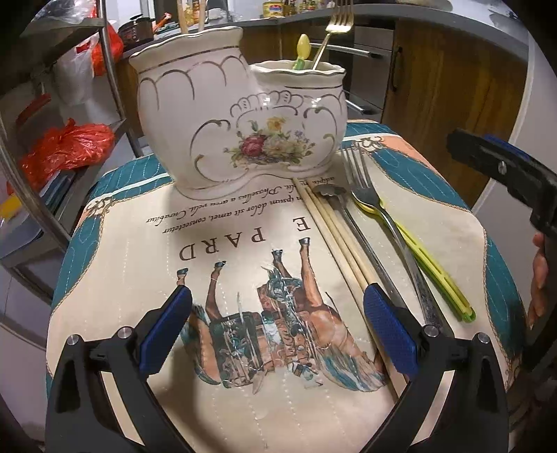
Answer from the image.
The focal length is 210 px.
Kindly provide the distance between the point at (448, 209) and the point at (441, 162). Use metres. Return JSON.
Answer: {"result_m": 0.376}
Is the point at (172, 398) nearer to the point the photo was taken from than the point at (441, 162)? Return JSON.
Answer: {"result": true}
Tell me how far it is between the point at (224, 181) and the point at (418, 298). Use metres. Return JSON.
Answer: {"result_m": 0.167}
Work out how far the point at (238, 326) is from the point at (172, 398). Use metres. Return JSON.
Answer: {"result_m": 0.061}
